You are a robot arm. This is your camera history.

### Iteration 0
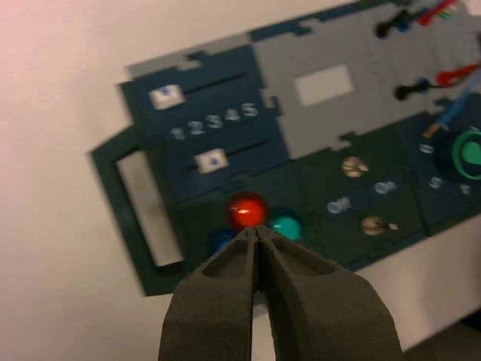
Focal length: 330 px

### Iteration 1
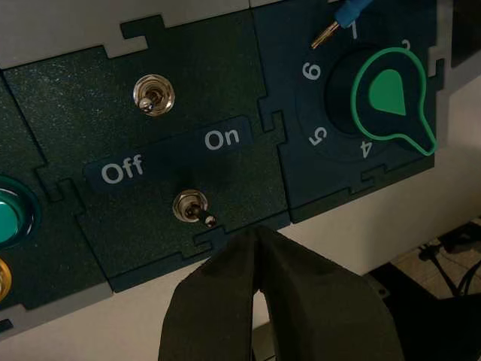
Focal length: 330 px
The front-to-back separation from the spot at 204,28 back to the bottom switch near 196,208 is 2.1 centimeters.
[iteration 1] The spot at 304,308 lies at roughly 7.4 centimeters from the camera.
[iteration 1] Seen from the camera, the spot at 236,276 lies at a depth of 8.8 centimeters.
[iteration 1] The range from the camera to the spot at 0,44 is 11.4 centimeters.
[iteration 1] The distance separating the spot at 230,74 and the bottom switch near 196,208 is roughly 6.3 centimeters.
